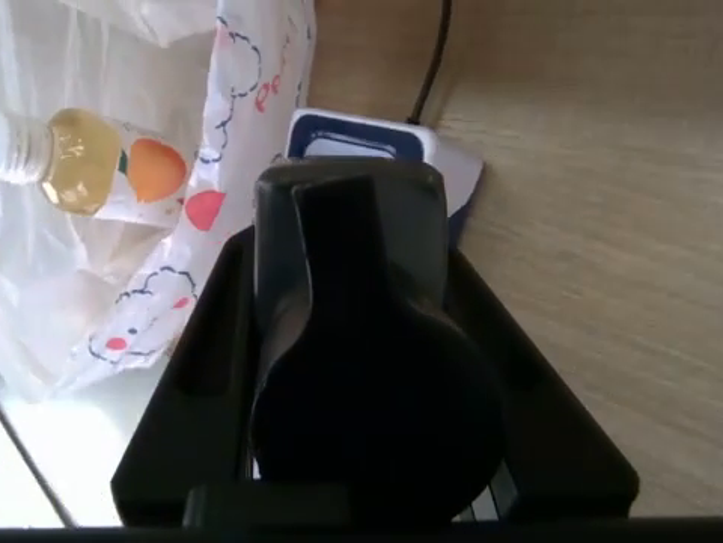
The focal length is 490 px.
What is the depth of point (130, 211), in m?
0.316
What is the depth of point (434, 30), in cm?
30.5
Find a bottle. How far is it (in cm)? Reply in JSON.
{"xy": [104, 166], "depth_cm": 29.3}
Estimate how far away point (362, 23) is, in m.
0.340
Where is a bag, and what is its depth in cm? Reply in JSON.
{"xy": [85, 285], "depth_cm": 39.5}
